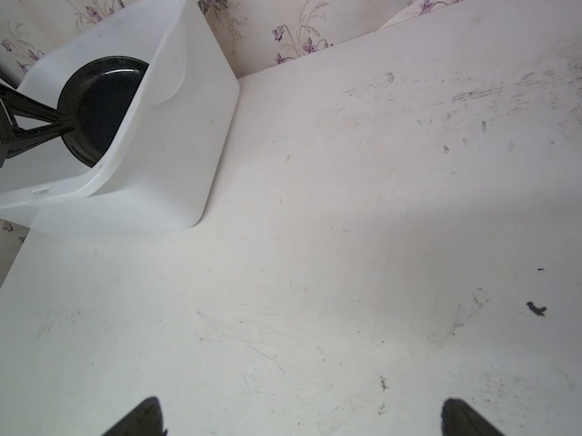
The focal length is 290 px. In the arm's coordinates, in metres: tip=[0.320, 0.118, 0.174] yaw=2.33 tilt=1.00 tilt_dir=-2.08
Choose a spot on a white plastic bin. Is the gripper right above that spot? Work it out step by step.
White plastic bin: at (144, 191)
Going straight down, the gripper lands at: (382, 406)
Offset right in the image ≈ -0.210 m
Offset up in the image ≈ 0.195 m
Image right, in the arm's axes = (cos(yaw), sin(yaw)) = (cos(2.33), sin(2.33)) = (-0.688, 0.725)
Image up, in the arm's axes = (-sin(yaw), cos(yaw)) = (-0.725, -0.688)
Move = offset right × image right + offset up × image up = -0.210 × (-0.688, 0.725) + 0.195 × (-0.725, -0.688) = (0.003, -0.286) m
Target = tip + move = (0.320, 0.118) + (0.003, -0.286) = (0.323, -0.168) m
Length of the move = √(0.003² + (-0.286)²) = 0.286 m
Lined up (within 0.02 m)? 0.286 ≥ 0.02, so no
